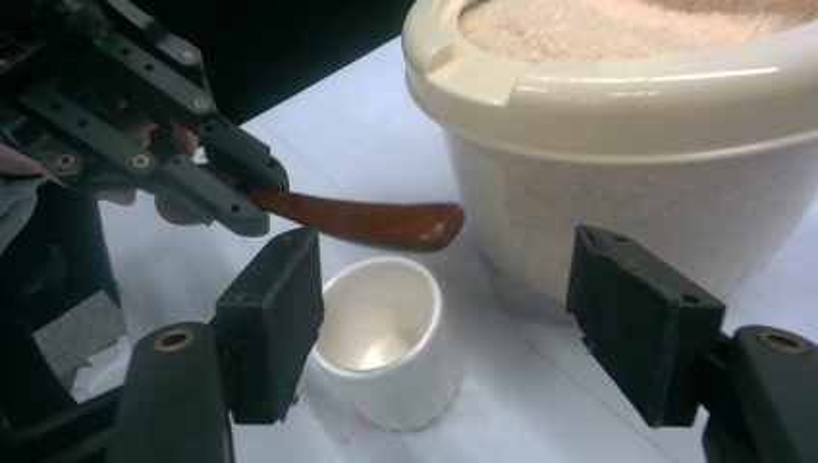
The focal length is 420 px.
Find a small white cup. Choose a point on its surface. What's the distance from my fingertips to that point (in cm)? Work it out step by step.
Where the fingertips would meet: pixel (441, 255), depth ≈ 11.2 cm
Small white cup: pixel (359, 348), depth ≈ 22.8 cm
Forward = object depth − fingertip depth = 22.8 − 11.2 = 11.6 cm
Right of the fingertips ≈ -3.5 cm
Down from the fingertips ≈ 5.7 cm
Distance = √(forward² + right² + down²) = √(11.6² + (-3.5)² + 5.7²) = 13.4 cm
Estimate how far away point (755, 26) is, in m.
0.173
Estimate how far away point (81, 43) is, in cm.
15.6
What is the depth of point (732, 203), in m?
0.148
